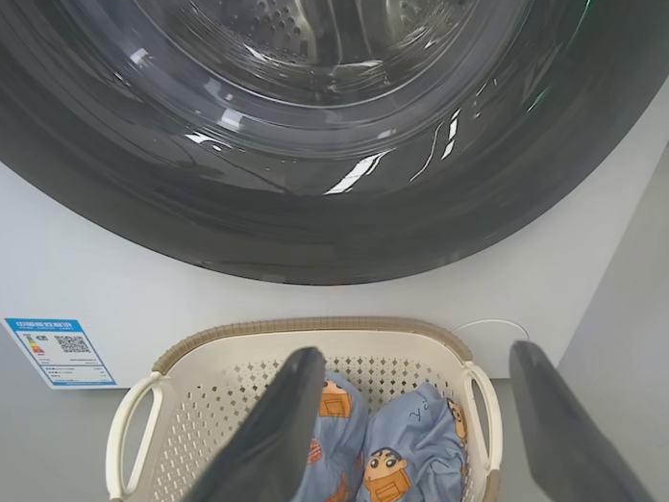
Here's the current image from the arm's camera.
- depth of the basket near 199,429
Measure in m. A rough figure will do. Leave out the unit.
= 0.47
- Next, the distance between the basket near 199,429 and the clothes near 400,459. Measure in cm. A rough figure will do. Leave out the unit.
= 21
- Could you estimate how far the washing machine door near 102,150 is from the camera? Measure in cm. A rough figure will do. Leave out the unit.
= 33
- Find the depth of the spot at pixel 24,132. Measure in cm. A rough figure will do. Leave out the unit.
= 32
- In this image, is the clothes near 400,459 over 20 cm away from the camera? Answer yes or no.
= Yes
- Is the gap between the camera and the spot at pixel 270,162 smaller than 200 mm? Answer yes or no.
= No
